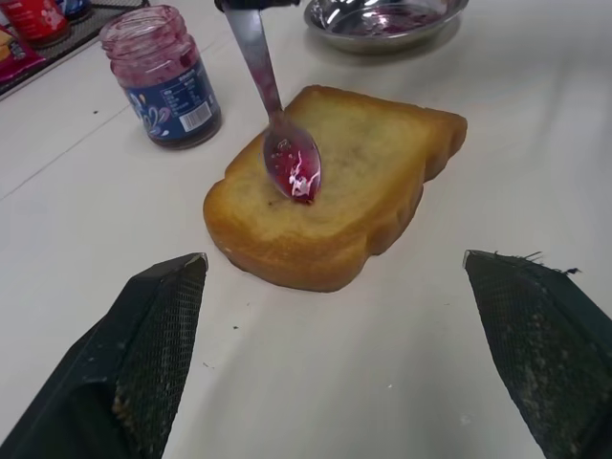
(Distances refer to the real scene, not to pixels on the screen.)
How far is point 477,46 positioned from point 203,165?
240 mm

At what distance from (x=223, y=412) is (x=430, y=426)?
84mm

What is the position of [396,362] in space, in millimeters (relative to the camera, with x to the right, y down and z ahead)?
(38, 56, 161)

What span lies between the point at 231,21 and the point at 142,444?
0.165 meters

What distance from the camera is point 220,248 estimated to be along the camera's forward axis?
0.201m

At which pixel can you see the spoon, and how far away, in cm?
[276,134], 19.5 cm

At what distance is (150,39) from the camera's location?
0.750 ft

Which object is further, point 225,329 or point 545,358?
point 225,329

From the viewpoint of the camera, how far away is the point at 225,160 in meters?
0.267

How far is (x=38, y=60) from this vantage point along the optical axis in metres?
0.429

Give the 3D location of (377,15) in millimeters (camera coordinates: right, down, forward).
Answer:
(67, -207, 361)

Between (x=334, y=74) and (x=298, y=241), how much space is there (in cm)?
19.4

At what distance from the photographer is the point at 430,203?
0.703 feet

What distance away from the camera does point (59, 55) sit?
0.434m

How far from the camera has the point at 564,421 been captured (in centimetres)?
6.5

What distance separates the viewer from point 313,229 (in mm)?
185

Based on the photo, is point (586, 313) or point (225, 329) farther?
point (225, 329)

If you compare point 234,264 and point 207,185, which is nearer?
point 234,264
